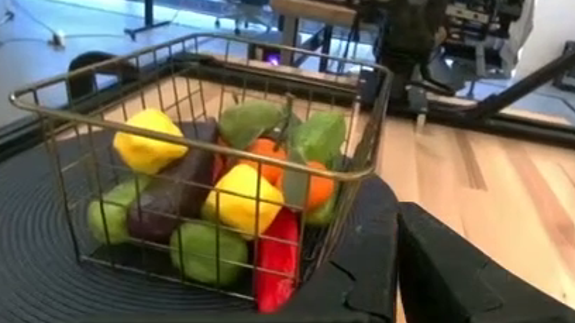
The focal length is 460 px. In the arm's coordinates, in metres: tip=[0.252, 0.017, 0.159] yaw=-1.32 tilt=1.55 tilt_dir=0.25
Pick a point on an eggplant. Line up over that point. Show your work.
Eggplant: at (171, 200)
Where the gripper would land: below the picture
Error right in the picture ~ -0.123 m
Error up in the picture ~ 0.195 m
Picture right, in the arm's axes = (cos(yaw), sin(yaw)) = (cos(-1.32), sin(-1.32)) = (0.248, -0.969)
Picture up, in the arm's axes = (-sin(yaw), cos(yaw)) = (0.969, 0.248)
Move = error right * picture right + error up * picture up = -0.123 * (0.248, -0.969) + 0.195 * (0.969, 0.248) = (0.158, 0.168) m
Goal = tip + move = (0.252, 0.017) + (0.158, 0.168) = (0.410, 0.185) m
Distance to move = sqrt(0.158**2 + 0.168**2) = 0.231 m
Lined up before the move (within 0.02 m)? 0.231 >= 0.02, so no
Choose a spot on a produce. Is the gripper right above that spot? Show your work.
Produce: at (193, 243)
Where the gripper would land: below the picture
Error right in the picture ~ -0.097 m
Error up in the picture ~ 0.169 m
Picture right, in the arm's axes = (cos(yaw), sin(yaw)) = (cos(-1.32), sin(-1.32)) = (0.248, -0.969)
Picture up, in the arm's axes = (-sin(yaw), cos(yaw)) = (0.969, 0.248)
Move = error right * picture right + error up * picture up = -0.097 * (0.248, -0.969) + 0.169 * (0.969, 0.248) = (0.140, 0.136) m
Goal = tip + move = (0.252, 0.017) + (0.140, 0.136) = (0.392, 0.153) m
Distance to move = sqrt(0.140**2 + 0.136**2) = 0.195 m
Lined up (within 0.02 m)? 0.195 >= 0.02, so no
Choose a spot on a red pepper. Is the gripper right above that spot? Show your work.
Red pepper: at (278, 254)
Where the gripper would land: below the picture
Error right in the picture ~ -0.040 m
Error up in the picture ~ 0.170 m
Picture right, in the arm's axes = (cos(yaw), sin(yaw)) = (cos(-1.32), sin(-1.32)) = (0.248, -0.969)
Picture up, in the arm's axes = (-sin(yaw), cos(yaw)) = (0.969, 0.248)
Move = error right * picture right + error up * picture up = -0.040 * (0.248, -0.969) + 0.170 * (0.969, 0.248) = (0.155, 0.081) m
Goal = tip + move = (0.252, 0.017) + (0.155, 0.081) = (0.407, 0.098) m
Distance to move = sqrt(0.155**2 + 0.081**2) = 0.175 m
Lined up (within 0.02 m)? 0.175 >= 0.02, so no
